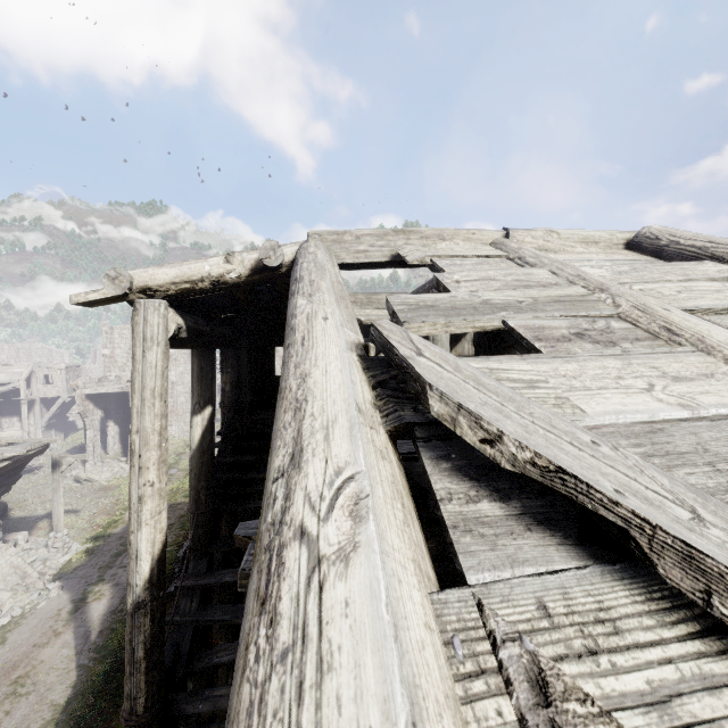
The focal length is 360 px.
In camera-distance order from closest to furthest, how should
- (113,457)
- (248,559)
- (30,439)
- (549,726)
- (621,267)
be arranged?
(549,726)
(248,559)
(621,267)
(30,439)
(113,457)

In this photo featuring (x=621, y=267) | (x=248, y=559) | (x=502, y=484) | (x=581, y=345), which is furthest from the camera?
(x=621, y=267)

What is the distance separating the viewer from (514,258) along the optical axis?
4.24m

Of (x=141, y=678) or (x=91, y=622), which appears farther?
(x=91, y=622)

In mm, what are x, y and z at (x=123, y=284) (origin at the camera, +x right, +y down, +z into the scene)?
(-2874, -944, 4348)

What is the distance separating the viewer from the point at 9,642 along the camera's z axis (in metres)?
11.9

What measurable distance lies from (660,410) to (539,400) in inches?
22.1

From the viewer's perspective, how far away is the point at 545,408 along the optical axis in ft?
4.95

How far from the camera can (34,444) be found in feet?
47.2

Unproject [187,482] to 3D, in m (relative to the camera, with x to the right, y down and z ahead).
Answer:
(-11.62, 7.81, 23.91)

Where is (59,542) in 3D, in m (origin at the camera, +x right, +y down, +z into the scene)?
(-13.73, 8.03, 16.42)

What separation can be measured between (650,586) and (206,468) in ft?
22.9

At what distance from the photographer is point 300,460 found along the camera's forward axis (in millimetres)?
1275

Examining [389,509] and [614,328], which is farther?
[614,328]

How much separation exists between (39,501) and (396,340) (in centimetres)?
3024

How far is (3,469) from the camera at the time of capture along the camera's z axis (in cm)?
1304

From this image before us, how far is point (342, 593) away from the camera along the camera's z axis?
0.83 m

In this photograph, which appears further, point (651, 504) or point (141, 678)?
point (141, 678)

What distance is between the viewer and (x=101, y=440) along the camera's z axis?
33219 mm

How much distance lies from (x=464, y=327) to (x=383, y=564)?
2.12 meters

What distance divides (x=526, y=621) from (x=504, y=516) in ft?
1.03

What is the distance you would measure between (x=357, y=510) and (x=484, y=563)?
0.38 m

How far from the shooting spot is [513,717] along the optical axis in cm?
74
